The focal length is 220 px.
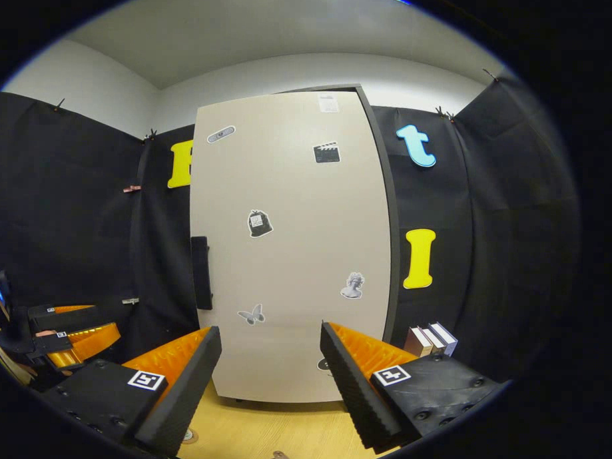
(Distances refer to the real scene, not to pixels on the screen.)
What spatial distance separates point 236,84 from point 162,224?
1366mm

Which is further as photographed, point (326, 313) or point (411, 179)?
point (411, 179)

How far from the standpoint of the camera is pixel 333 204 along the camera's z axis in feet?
1.19

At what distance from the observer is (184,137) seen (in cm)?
100.0

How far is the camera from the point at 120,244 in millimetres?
775

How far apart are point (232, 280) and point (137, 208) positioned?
3.107 ft

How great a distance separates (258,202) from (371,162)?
0.22 metres

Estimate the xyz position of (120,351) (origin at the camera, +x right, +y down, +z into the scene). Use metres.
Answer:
(-0.877, 0.711, 0.581)

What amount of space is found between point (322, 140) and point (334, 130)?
3.5 cm

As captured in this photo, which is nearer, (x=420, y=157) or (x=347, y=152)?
(x=347, y=152)

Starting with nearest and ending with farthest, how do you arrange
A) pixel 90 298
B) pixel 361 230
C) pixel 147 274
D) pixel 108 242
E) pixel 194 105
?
pixel 361 230, pixel 90 298, pixel 108 242, pixel 147 274, pixel 194 105

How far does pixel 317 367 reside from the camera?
0.36m

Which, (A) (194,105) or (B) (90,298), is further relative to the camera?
(A) (194,105)

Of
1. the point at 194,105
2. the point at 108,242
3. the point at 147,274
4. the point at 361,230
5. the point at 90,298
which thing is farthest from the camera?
the point at 194,105

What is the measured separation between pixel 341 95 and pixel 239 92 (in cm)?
135.1

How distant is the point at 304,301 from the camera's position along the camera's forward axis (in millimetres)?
362

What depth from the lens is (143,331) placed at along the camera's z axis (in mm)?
752

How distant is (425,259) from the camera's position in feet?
2.82

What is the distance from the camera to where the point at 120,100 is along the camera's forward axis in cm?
95.2

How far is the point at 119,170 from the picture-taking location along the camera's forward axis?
0.83 m

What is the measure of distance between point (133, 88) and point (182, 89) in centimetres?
54.5

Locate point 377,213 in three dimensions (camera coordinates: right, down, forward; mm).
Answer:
(122, -30, 345)

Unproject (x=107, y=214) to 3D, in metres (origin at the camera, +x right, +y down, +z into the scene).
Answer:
(-0.980, -0.089, 0.722)
